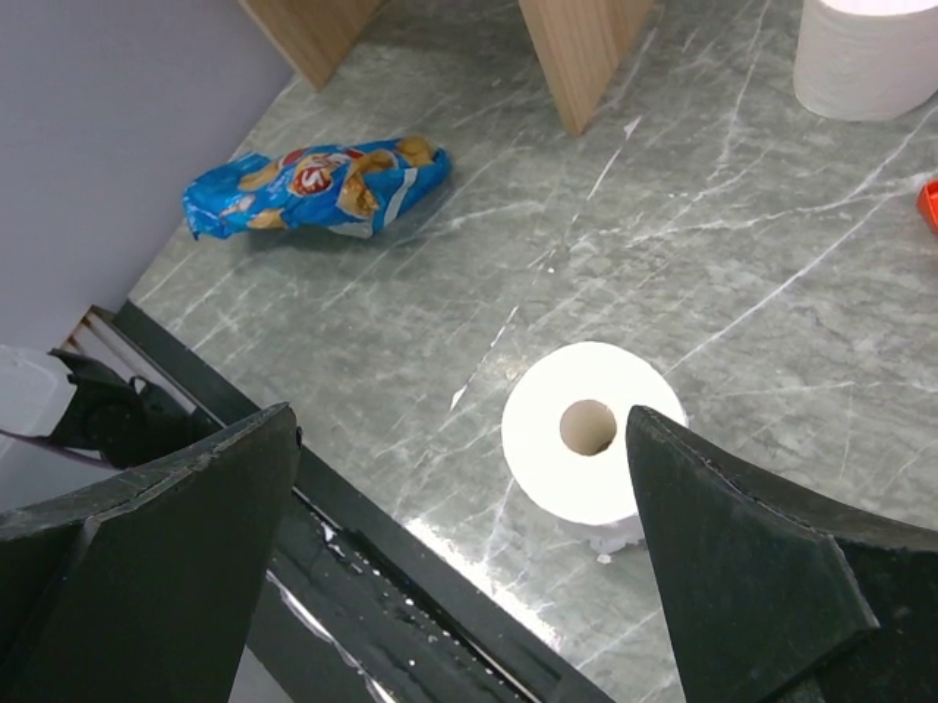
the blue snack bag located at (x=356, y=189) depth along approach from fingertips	34.0 centimetres
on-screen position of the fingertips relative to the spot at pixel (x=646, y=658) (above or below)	Above
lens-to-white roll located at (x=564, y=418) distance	35.4 centimetres
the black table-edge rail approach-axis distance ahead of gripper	10.9 centimetres
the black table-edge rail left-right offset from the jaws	Left by 11.8 centimetres
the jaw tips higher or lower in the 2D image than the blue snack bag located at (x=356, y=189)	Lower
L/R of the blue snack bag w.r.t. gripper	Left
